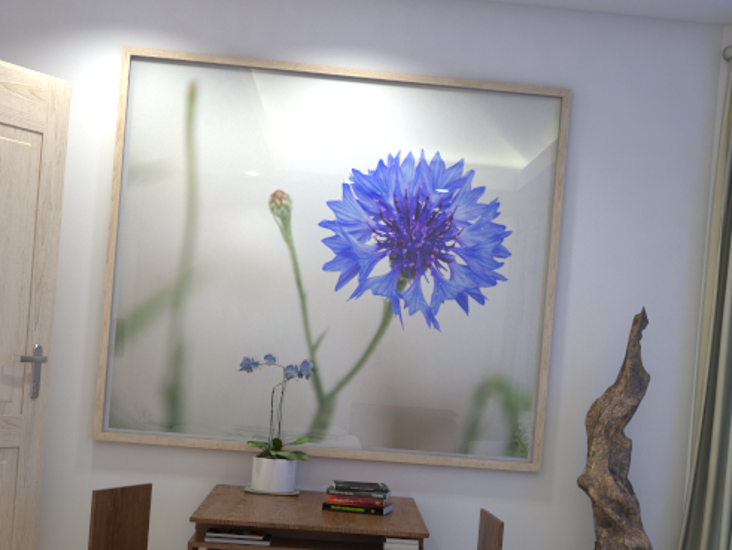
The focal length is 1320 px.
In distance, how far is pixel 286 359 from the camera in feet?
16.3

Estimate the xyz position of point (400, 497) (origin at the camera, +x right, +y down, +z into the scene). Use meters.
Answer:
(0.13, 0.84, 4.96)

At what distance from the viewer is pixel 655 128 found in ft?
16.6

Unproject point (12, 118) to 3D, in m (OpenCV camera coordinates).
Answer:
(-1.20, -0.53, 4.62)

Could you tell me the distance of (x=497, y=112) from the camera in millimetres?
5040

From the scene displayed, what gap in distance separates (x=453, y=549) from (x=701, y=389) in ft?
3.69

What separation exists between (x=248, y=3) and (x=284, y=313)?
3.82ft

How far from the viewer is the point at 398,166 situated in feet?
16.5

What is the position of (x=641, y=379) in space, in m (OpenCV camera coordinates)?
(1.01, 0.38, 4.79)

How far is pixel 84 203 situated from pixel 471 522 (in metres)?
1.88

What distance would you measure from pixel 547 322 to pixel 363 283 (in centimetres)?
72

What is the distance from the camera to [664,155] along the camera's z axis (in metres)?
5.05

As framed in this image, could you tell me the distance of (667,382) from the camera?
502 cm

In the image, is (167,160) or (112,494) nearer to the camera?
(112,494)

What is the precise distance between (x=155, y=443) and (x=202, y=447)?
17 centimetres

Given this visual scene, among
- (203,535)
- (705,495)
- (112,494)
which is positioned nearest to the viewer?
(203,535)

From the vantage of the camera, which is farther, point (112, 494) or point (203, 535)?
point (112, 494)

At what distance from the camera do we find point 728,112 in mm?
4980

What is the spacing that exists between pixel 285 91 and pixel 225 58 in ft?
0.81

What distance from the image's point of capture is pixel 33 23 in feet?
16.5

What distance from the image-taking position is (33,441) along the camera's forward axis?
15.6 ft

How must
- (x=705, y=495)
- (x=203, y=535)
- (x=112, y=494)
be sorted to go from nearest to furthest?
1. (x=203, y=535)
2. (x=112, y=494)
3. (x=705, y=495)
